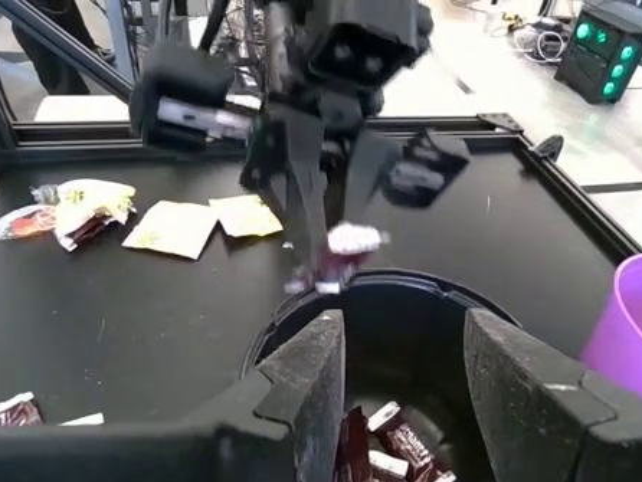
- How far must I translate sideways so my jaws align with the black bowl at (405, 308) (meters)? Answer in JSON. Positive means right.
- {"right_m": 0.022}
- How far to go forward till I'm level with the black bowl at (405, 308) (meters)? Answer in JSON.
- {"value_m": 0.208}
